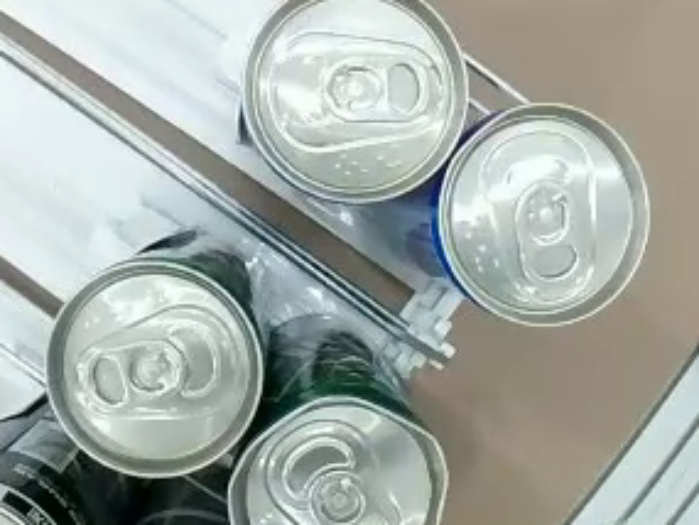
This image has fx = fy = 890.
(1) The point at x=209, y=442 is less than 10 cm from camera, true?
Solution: No
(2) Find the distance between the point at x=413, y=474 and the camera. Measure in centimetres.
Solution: Its depth is about 21 cm.
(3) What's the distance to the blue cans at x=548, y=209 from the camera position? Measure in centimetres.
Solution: That's 20 cm.
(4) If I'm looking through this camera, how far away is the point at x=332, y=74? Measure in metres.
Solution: Looks like 0.20 m.
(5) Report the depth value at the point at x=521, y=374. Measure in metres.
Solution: 0.35 m, roughly.
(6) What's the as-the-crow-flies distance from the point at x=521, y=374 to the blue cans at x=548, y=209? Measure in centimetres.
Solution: Roughly 16 cm in a straight line.
